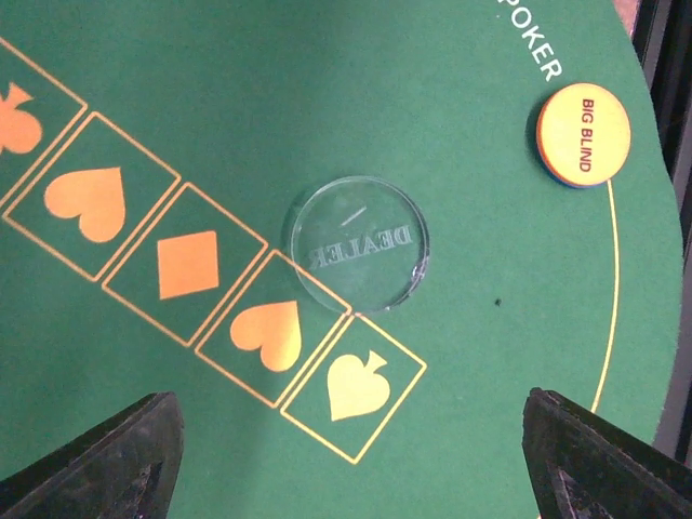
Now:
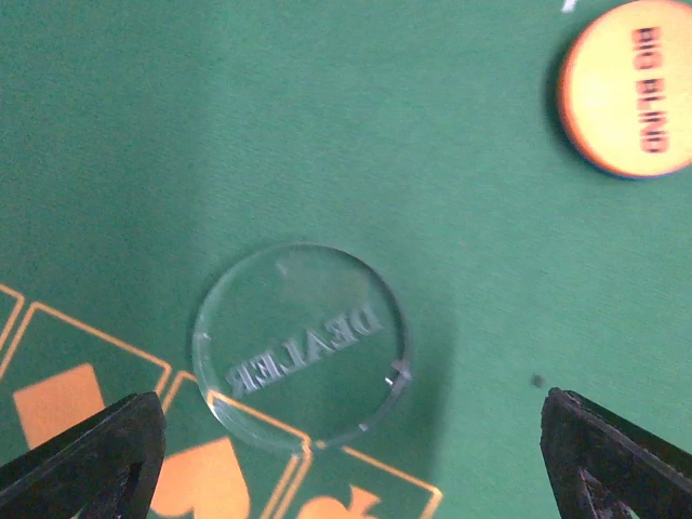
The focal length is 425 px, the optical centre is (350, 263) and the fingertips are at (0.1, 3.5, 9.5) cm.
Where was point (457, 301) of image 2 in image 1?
[457, 239]
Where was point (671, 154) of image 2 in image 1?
[593, 174]
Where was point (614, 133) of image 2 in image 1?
[564, 155]
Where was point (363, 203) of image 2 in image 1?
[411, 165]
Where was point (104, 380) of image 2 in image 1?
[222, 243]
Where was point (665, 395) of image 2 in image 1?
[572, 326]
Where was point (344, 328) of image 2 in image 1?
[388, 237]
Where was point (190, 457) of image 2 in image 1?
[268, 309]
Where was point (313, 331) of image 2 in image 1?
[369, 236]
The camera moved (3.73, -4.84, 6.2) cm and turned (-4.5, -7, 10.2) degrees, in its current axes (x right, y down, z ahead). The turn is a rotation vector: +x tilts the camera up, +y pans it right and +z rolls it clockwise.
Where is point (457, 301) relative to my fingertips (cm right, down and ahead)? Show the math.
Same point in image 1: (457, 239)
Lens distortion: small
With the camera's turn undone = (457, 239) rotated by (4.5, 7, -10.2) degrees = (506, 180)
Shift in y = 180 - 301 = -121 px
Pixels from centre = 180 - 263 = -83 px
Depth = (focal length * move down - pixels from centre * move ahead) / shift = (425 * (-4.84) - (-83) * 6.2) / (-121) = (-2057 - (-514.6)) / (-121) = -1542.4 / (-121) = 12.7 cm
Right of the camera = (x - centre x) * depth / focal length = (457 - 350) * 12.7 / 425 = 3.2 cm
Down from the camera = (y - centre y) * depth / focal length = (301 - 263) * 12.7 / 425 = 1.1 cm
Offset = (right, down, depth) - fingertips = (3.2, 1.1, 12.7) - (0.1, 3.5, 9.5) = (3.1, -2.4, 3.2) cm
Is that point where the fingertips would close? no
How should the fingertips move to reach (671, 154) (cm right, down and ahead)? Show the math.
Same point in image 1: (593, 174)
Lens distortion: small
With the camera's turn undone = (593, 174) rotated by (4.5, 7, -10.2) degrees = (649, 78)
Shift in y = 78 - 154 = -76 px
Pixels from centre = 78 - 263 = -185 px
Depth = (focal length * move down - pixels from centre * move ahead) / shift = (425 * (-4.84) - (-185) * 6.2) / (-76) = (-2057 - (-1147)) / (-76) = -910 / (-76) = 12.0 cm
Right of the camera = (x - centre x) * depth / focal length = (671 - 350) * 12.0 / 425 = 9.1 cm
Down from the camera = (y - centre y) * depth / focal length = (154 - 263) * 12.0 / 425 = -3.1 cm
Offset = (right, down, depth) - fingertips = (9.1, -3.1, 12.0) - (0.1, 3.5, 9.5) = (9.0, -6.6, 2.5) cm
Is that point where the fingertips would close? no
